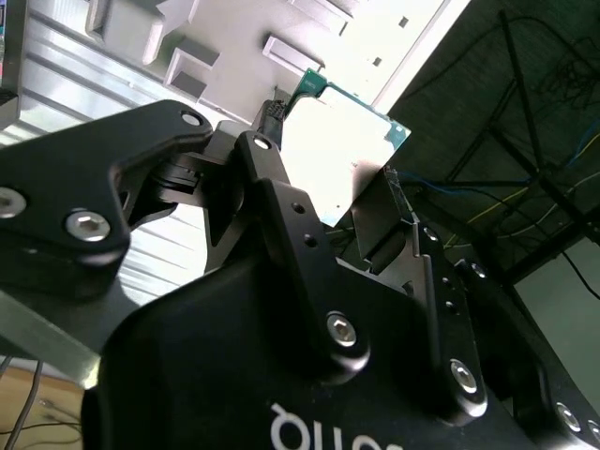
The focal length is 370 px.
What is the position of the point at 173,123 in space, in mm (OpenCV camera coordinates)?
(-34, -27, 101)

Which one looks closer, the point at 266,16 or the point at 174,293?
the point at 174,293

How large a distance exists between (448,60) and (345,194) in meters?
1.172

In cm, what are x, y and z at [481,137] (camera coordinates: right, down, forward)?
(62.8, -29.6, 126.4)

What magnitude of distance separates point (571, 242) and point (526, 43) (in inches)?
24.31

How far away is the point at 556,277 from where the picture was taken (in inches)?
45.48

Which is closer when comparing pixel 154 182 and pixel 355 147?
pixel 154 182

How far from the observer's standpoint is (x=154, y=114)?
99mm

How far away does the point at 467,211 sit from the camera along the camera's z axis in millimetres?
1451

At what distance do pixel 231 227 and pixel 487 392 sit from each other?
0.249ft

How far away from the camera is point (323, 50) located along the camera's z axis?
0.342 metres

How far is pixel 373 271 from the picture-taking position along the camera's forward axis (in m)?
0.136

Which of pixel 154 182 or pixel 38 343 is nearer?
pixel 38 343

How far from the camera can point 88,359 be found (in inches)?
2.32

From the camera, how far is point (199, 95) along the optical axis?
0.342m

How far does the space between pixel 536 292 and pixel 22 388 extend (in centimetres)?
153.3

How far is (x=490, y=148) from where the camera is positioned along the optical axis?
128.0cm

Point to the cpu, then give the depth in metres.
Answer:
(356, 141), 0.145 metres
